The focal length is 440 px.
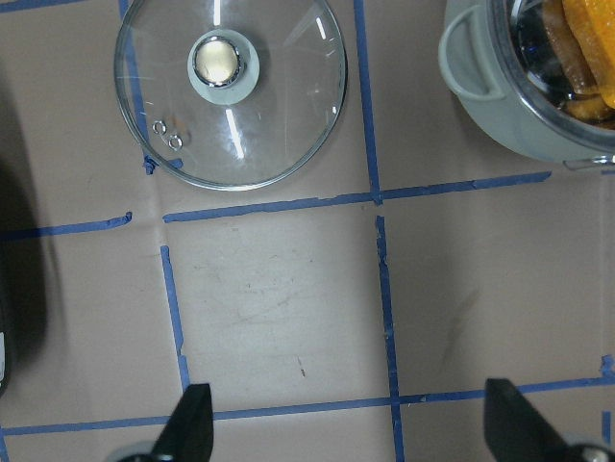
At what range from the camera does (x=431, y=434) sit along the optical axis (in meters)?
0.523

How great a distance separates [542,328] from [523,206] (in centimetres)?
14.1

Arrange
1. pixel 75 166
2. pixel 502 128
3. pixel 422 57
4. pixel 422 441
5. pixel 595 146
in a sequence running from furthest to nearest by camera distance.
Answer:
1. pixel 422 441
2. pixel 75 166
3. pixel 422 57
4. pixel 502 128
5. pixel 595 146

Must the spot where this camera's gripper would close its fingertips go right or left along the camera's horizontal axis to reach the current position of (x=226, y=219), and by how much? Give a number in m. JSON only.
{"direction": "left", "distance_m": 0.106}

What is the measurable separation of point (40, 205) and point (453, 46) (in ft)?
1.487

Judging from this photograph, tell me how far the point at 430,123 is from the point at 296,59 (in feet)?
0.507

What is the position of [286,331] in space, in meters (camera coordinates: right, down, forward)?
(-0.028, 0.116, 0.509)

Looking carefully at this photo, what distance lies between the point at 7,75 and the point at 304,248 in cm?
36.9

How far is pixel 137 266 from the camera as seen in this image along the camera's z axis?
50.3 centimetres

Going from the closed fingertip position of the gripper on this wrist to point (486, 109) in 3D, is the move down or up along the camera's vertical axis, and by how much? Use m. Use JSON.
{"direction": "up", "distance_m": 0.164}

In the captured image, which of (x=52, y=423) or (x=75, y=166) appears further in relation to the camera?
(x=52, y=423)

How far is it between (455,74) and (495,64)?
30mm

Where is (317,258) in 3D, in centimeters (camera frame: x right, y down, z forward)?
(0.7, 3.1, 49.4)

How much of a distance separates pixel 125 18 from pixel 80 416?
457 mm

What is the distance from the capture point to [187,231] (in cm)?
49.4

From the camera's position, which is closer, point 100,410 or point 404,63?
point 404,63

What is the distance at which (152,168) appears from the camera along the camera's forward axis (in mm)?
484

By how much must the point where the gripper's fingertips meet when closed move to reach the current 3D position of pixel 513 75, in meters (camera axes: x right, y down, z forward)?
(0.137, -0.173, 0.167)

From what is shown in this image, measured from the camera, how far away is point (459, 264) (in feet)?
1.603

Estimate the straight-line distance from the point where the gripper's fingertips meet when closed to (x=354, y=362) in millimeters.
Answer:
365

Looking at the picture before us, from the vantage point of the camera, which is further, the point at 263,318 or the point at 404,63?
the point at 263,318

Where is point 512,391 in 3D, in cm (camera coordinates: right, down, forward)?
(6.1, 4.9, 13.4)

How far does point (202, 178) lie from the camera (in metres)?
0.485

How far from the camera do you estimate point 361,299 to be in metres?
0.500

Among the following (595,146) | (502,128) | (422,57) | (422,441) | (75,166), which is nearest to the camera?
(595,146)

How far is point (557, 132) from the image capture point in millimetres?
335

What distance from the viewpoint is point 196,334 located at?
513mm
